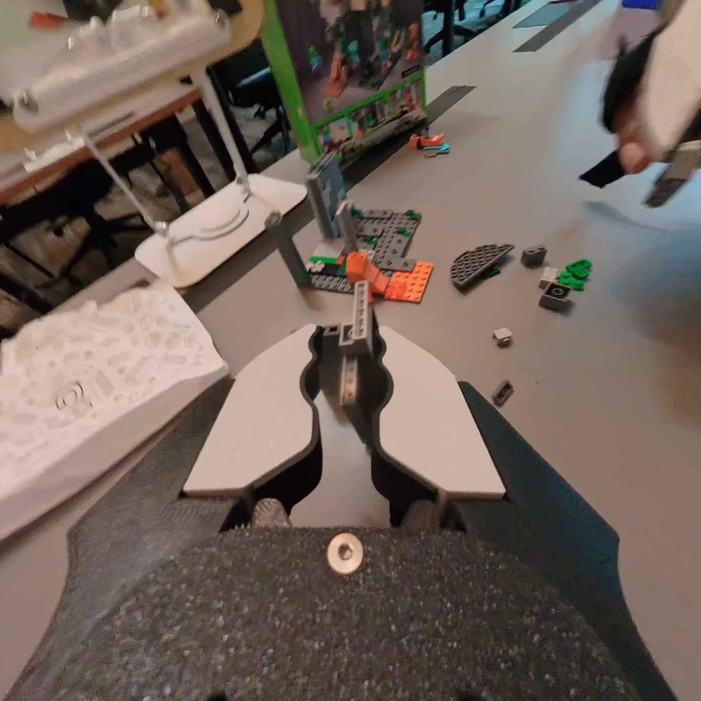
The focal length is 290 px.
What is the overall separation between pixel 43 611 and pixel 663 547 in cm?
34.8

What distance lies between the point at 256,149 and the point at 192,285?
2487 millimetres

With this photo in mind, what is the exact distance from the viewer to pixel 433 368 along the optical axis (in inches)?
3.91

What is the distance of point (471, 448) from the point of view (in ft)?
0.236

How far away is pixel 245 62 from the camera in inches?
68.94

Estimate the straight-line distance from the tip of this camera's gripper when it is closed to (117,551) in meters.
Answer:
0.110

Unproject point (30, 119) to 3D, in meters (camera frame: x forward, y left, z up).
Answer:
(0.244, 0.265, 0.191)

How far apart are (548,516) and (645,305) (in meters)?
0.237

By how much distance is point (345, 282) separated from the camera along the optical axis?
0.286 metres

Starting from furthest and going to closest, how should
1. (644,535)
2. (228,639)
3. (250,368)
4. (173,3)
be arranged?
(173,3) > (644,535) > (250,368) > (228,639)

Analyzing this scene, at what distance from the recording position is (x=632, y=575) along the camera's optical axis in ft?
0.446

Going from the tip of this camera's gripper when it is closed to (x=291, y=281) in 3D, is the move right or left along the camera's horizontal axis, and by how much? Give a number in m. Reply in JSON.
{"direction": "left", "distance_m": 0.061}

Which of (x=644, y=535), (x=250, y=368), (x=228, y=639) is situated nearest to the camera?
(x=228, y=639)

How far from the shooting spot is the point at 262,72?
6.031ft

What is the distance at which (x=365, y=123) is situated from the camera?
426 mm

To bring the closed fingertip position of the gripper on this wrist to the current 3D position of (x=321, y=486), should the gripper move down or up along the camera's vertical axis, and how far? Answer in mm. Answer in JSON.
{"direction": "down", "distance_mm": 96}

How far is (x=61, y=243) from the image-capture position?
233.4 cm

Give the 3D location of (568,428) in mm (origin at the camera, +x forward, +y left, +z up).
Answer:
(176, -131, -47)

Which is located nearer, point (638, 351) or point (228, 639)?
point (228, 639)

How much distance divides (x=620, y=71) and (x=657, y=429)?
191 mm

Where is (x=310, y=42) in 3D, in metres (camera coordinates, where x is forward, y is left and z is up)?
(0.347, 0.048, 0.363)

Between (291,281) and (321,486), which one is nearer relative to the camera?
(321,486)

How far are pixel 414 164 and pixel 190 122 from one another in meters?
4.093

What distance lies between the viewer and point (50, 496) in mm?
212

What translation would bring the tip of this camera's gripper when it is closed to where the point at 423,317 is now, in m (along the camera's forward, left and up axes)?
(0.104, -0.062, 0.019)

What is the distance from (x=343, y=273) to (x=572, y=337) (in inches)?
7.71

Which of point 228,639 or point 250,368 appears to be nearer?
point 228,639
